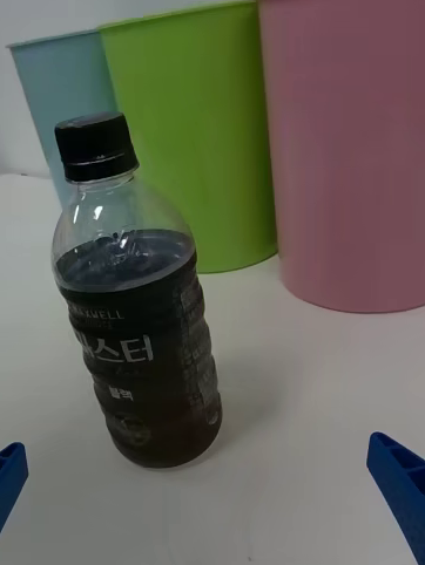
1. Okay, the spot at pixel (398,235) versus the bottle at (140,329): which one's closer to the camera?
The bottle at (140,329)
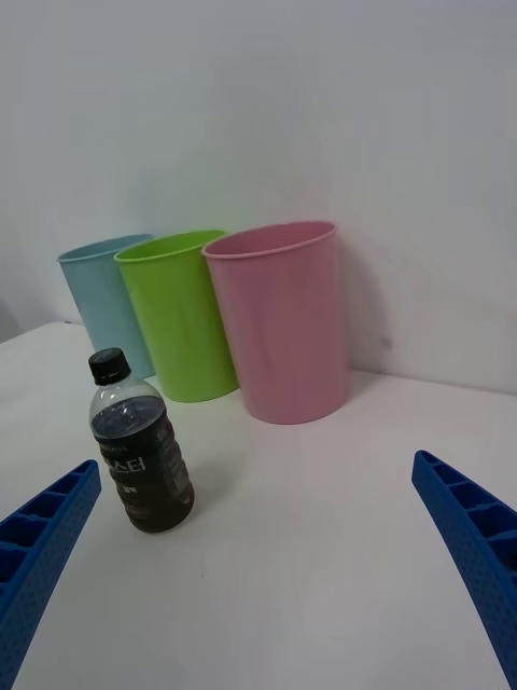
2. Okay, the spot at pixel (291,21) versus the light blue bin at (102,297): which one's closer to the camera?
The spot at pixel (291,21)
